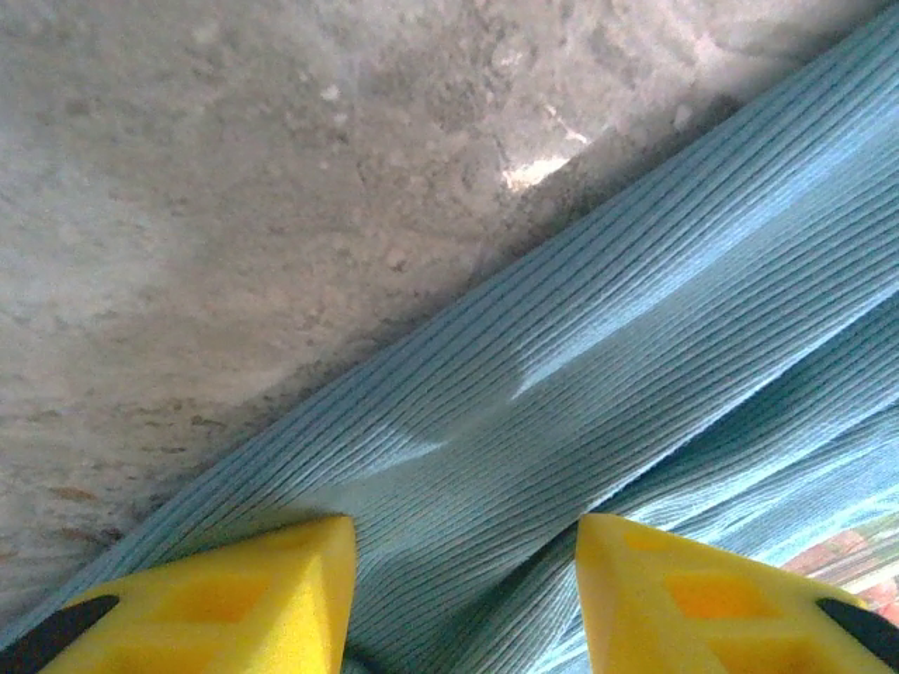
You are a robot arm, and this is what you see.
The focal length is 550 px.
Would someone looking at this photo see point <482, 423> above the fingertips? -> yes
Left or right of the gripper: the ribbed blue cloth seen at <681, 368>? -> right
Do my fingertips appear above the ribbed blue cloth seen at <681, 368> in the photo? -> no
